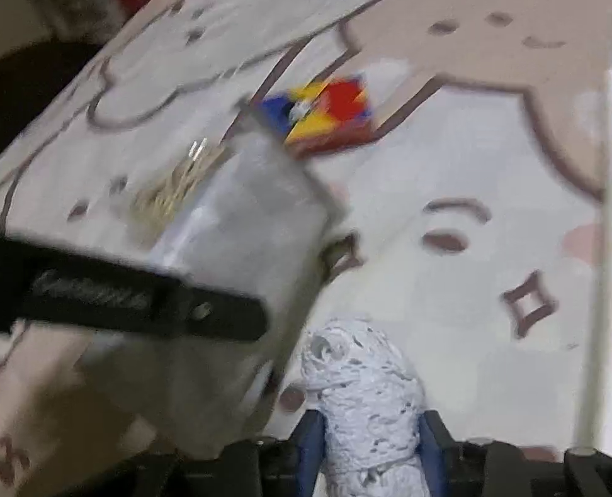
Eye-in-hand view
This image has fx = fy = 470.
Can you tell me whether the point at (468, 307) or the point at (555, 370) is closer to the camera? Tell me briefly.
Should be the point at (555, 370).
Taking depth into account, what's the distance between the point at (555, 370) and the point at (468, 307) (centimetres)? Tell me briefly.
Close to 5.2 cm.
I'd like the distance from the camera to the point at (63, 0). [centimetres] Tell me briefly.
148.0 cm.
